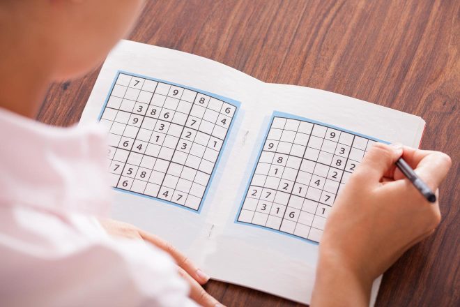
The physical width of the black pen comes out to 0.3 inches.
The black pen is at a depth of 27.7 inches.
